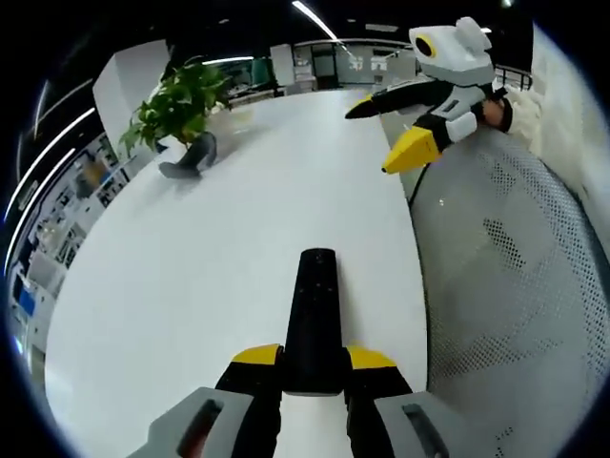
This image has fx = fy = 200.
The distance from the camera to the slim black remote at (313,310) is 5.1 inches.
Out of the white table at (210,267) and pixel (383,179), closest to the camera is the white table at (210,267).
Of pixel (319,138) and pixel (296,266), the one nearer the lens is pixel (296,266).
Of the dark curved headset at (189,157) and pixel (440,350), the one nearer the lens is pixel (440,350).
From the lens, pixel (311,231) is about 10.0 inches away.
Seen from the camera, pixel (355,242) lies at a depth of 9.2 inches.
